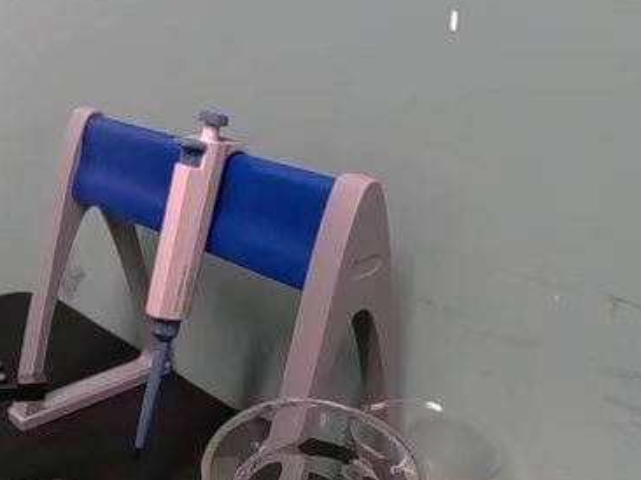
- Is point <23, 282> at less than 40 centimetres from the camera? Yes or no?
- No
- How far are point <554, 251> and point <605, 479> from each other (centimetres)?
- Looks like 14.2 centimetres.
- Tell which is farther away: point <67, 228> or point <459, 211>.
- Point <67, 228> sits farther back.
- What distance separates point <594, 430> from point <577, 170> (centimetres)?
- I'd say 15.6 centimetres.
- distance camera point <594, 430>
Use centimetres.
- Its depth is about 41.9 centimetres.
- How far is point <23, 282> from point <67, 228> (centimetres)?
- About 39.9 centimetres, straight-line.
